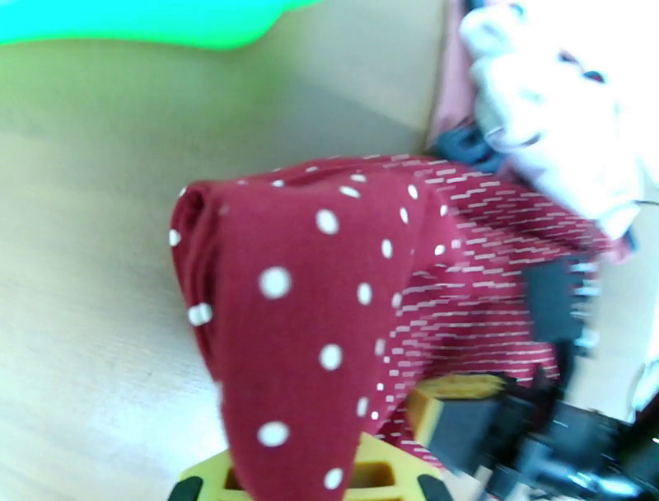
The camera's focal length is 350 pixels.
Query: What distance is the spot at (523,284) from the camera at (m)?
Result: The camera is 0.151 m from the spot at (523,284).
Query: Verify: the spot at (556,263) has smaller depth from the camera than the spot at (495,375).
Result: yes
Query: depth from camera for the spot at (74,412)
Measure in m.
Result: 0.169 m.
Query: Find the distance between the spot at (154,44) and the camera. Measure in m.
Result: Around 0.174 m.
Query: In this picture, how far from the camera is the spot at (497,459) (m)?
Result: The spot at (497,459) sits about 0.153 m away.
Query: Tell me how far it is between the spot at (495,375) and the spot at (523,284). Measure in m.
Result: The distance is about 0.076 m.
Query: How far away from the viewer does the spot at (155,400) sit (m)?
Result: Looks like 0.185 m.
